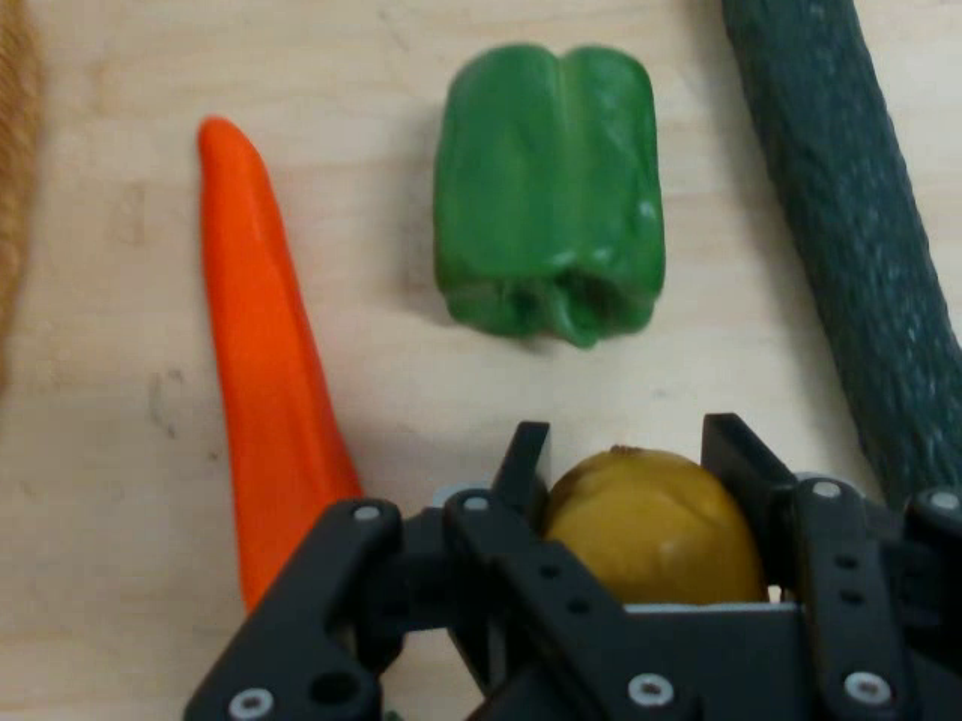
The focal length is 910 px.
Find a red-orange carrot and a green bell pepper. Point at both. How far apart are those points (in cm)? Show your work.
Red-orange carrot: at (269, 407), depth ≈ 26.0 cm
Green bell pepper: at (550, 188), depth ≈ 24.6 cm
Offset in the image plane ≈ 10.0 cm
Depth offset = 26.0 − 24.6 = 1.4 cm
Total distance = √(offset in the image plane² + depth offset²) = √(10.0² + 1.4²) = 10.1 cm
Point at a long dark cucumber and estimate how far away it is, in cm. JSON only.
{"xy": [856, 256], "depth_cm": 27.0}
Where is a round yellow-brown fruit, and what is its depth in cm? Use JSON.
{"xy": [653, 526], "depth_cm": 15.5}
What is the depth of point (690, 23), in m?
0.32
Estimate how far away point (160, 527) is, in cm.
28.3
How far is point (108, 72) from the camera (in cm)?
32.0
